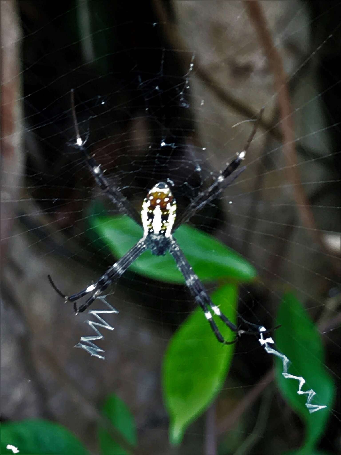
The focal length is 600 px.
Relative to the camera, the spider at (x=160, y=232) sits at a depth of 149 mm.
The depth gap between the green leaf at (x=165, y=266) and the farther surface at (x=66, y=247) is 26 mm.
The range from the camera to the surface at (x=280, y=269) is 170 mm.
